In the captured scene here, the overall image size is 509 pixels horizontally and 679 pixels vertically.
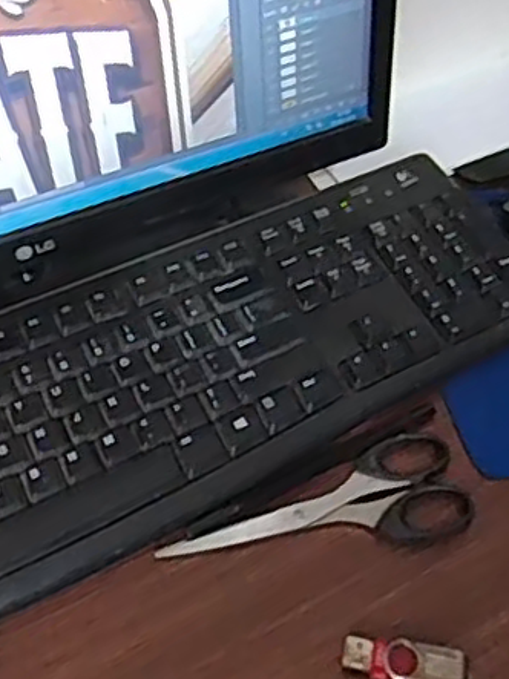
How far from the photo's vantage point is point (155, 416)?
0.472 metres

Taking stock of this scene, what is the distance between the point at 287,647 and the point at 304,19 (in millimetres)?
301

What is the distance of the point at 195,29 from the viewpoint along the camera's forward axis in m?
0.424

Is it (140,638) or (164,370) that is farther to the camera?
(164,370)

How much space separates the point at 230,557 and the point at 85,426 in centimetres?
9.8

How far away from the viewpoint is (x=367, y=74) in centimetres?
48.7

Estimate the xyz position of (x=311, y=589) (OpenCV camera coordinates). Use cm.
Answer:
(2.7, 11.3, 43.3)

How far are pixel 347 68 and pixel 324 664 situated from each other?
30.1cm

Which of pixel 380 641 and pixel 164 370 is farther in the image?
pixel 164 370

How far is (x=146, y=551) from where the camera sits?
445mm

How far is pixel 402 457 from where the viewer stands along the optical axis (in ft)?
1.559

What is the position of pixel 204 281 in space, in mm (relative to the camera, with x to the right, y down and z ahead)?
(-29, -35, 523)

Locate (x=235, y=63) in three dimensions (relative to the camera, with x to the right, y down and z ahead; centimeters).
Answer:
(-1.0, -14.3, 44.2)

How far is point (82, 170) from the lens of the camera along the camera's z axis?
0.444 m

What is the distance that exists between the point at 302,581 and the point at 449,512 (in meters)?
0.084

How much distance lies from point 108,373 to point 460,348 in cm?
19.7

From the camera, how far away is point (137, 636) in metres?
0.424

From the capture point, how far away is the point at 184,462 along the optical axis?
0.461 meters

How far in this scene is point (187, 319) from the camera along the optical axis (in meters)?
0.505

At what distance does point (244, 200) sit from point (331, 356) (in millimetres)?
148
